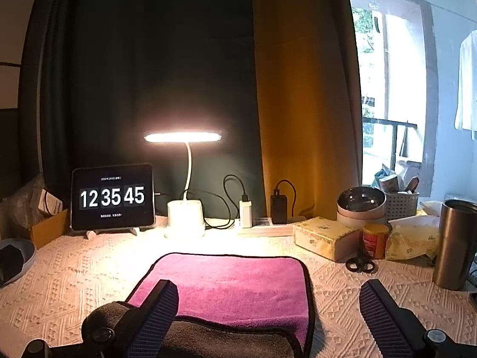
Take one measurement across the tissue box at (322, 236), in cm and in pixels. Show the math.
Physical size ~ 14.9 cm
Edge pixels: (294, 225), (357, 250)
Apparent size = sqrt((357 - 294)**2 + (250 - 225)**2) = 68 px
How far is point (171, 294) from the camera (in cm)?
10.3
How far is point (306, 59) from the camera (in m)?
0.555
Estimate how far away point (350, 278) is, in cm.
45.2
